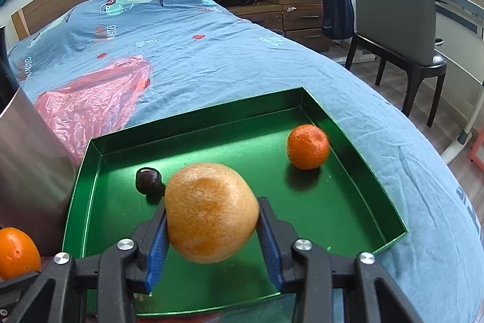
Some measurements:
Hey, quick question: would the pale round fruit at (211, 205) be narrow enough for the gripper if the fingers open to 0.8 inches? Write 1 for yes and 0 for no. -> 0
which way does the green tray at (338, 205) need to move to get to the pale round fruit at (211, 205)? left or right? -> left
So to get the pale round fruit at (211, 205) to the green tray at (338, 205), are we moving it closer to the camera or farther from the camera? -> farther
